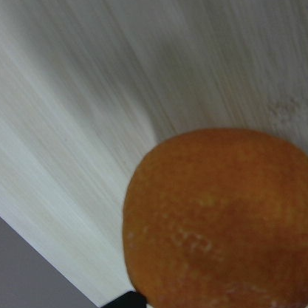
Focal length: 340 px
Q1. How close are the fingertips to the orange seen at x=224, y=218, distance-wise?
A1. 53 millimetres

